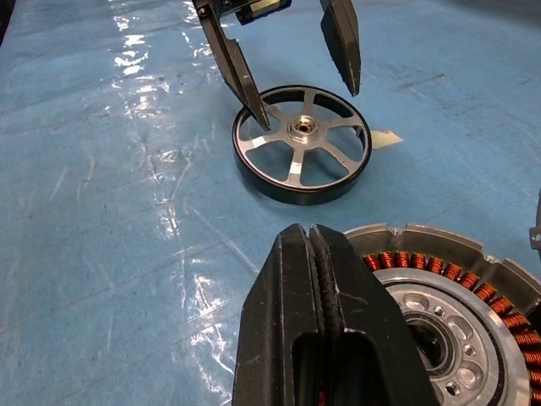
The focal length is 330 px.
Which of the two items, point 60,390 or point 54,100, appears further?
point 54,100

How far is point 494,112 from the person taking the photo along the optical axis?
25.9 cm

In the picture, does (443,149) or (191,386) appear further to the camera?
(443,149)

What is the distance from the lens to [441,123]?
0.252 metres

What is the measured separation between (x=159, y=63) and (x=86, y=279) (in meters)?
0.279

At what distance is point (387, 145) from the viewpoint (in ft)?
0.768

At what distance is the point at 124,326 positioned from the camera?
0.153 metres

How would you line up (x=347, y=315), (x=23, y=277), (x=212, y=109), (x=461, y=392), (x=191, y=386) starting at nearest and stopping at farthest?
(x=347, y=315), (x=461, y=392), (x=191, y=386), (x=23, y=277), (x=212, y=109)

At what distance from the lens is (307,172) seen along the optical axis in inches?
8.53

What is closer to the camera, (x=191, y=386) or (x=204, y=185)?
(x=191, y=386)

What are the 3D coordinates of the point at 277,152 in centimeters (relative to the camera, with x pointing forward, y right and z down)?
(23.1, 0.7, -3.7)

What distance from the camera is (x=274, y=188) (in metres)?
0.192

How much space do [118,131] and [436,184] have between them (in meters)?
0.242

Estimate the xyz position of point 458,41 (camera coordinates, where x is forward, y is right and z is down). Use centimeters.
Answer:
(37.1, 21.4, -18.5)

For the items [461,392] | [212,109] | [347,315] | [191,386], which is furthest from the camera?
[212,109]

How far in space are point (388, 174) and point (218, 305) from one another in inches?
5.23

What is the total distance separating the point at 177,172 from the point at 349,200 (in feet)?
0.380

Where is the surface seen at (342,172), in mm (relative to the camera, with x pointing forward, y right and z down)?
(216, 49, -21)

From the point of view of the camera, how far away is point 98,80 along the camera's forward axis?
13.71 inches

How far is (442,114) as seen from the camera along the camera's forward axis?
0.853 feet

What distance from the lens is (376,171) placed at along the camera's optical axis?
0.215 meters

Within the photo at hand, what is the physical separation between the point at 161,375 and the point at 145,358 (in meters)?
0.011

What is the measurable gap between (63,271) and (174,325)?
7.3 cm
